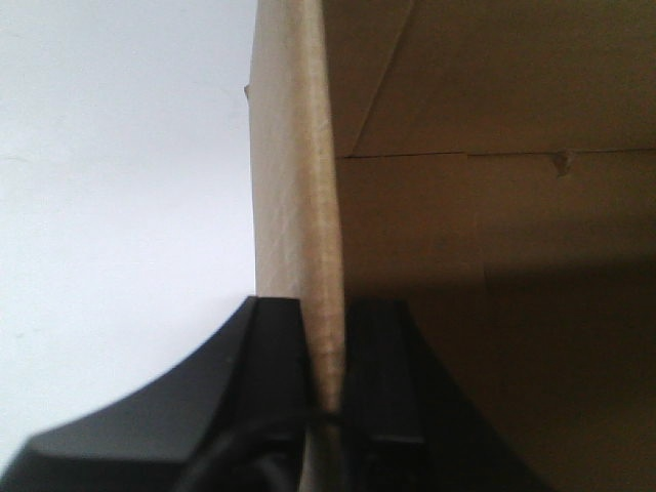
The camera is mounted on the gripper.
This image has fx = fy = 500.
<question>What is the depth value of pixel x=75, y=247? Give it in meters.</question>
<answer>The depth is 0.376 meters.</answer>
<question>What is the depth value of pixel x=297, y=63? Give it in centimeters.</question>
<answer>Roughly 10.9 centimeters.</answer>
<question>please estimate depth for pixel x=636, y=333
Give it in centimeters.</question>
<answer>Somewhere near 35.6 centimeters.</answer>
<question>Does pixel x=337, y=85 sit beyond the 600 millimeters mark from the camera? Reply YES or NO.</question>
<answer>NO</answer>
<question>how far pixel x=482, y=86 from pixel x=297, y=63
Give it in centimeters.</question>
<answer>About 21.6 centimeters.</answer>
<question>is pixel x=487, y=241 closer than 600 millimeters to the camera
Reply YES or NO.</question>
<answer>YES</answer>
